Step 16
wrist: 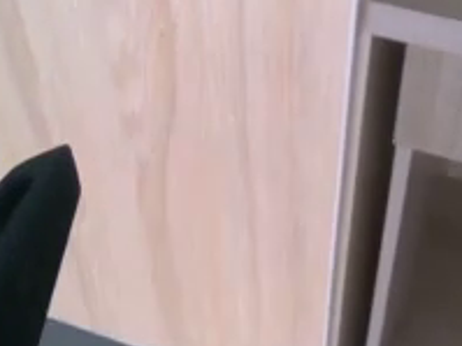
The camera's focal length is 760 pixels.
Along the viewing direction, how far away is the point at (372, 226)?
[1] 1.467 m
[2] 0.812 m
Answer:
2
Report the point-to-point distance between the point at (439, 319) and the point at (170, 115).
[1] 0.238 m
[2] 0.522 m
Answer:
2
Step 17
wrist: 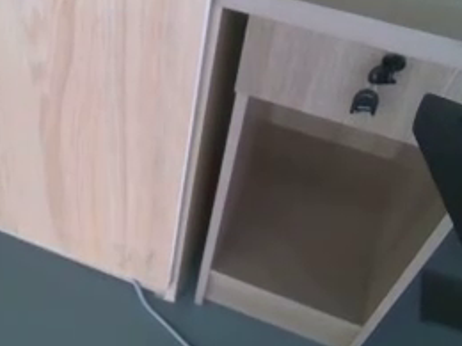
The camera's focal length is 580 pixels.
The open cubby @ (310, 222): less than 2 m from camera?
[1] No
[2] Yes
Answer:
2
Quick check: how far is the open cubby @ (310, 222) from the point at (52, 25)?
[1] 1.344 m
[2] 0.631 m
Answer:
2
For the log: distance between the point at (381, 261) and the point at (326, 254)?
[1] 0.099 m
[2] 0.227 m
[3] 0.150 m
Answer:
1
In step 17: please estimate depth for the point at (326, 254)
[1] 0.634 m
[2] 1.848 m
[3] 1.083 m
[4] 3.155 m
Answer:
3
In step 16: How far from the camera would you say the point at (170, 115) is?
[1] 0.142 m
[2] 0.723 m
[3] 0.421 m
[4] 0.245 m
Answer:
2
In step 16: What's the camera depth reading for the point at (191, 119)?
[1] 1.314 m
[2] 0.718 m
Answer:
2
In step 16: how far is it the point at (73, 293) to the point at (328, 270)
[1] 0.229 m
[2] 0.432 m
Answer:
2
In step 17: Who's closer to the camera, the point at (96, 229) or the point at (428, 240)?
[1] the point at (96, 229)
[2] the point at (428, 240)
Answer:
2
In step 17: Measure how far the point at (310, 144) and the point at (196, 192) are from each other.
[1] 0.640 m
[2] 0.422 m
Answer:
2
